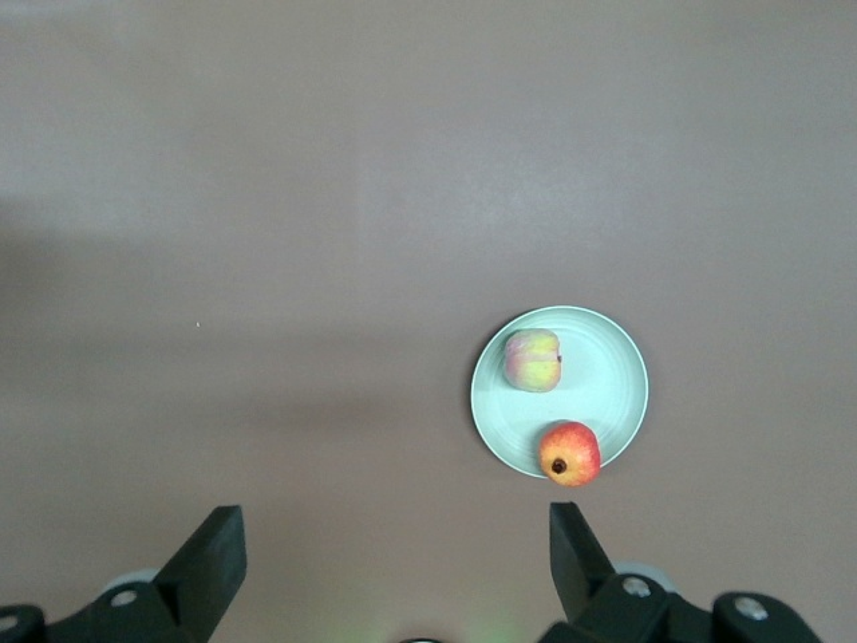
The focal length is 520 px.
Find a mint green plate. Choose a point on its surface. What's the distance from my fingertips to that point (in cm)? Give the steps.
Where the fingertips would meet: pixel (397, 512), depth ≈ 16.4 cm
Mint green plate: pixel (603, 389), depth ≈ 66.5 cm
Ahead = object depth - fingertip depth = 66.5 - 16.4 = 50.1 cm
Right of the fingertips ≈ 23.1 cm
Down from the fingertips ≈ 2.4 cm
Straight-line distance = √(ahead² + right² + down²) = √(50.1² + 23.1² + 2.4²) = 55.2 cm
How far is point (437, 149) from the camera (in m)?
0.631
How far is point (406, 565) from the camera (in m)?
0.707
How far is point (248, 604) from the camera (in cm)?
71.7
